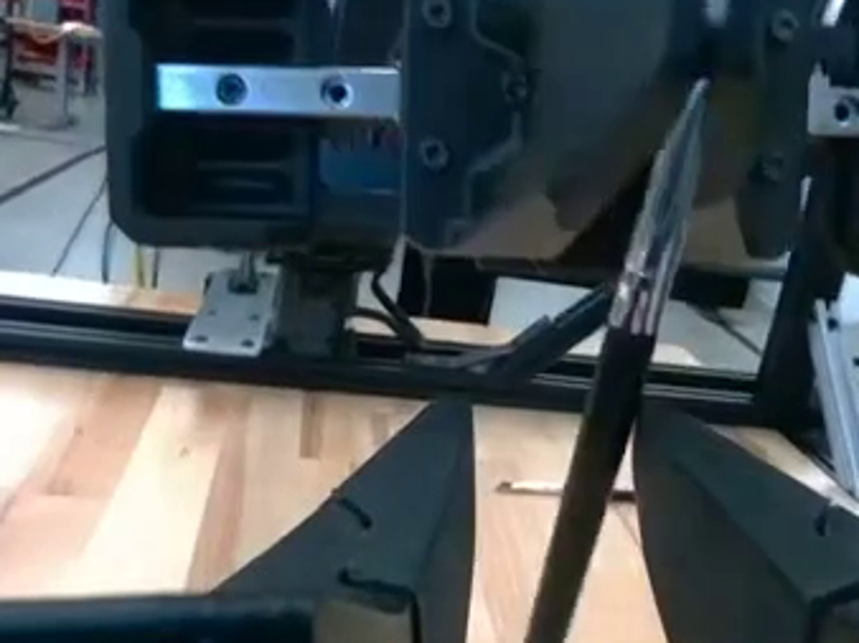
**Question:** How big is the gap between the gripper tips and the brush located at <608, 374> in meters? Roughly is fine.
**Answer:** 0.01

